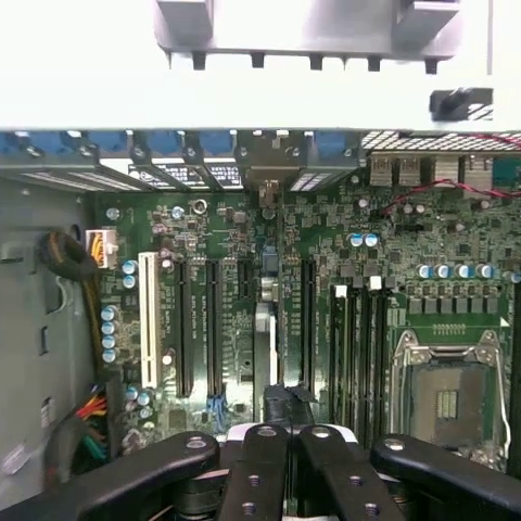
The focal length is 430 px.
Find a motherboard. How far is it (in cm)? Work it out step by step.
Location: (359, 292)
Edges: (102, 299), (518, 319)
Span in pixels = √((518 - 102)² + (319 - 299)²) = 416 px
True span ≈ 27.7 cm
Distance from the camera = focal length × true span / span in pixels = 430 × 27.7 / 416 = 28.6 cm
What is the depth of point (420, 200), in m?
0.276
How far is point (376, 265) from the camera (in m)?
0.278
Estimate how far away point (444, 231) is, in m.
0.280
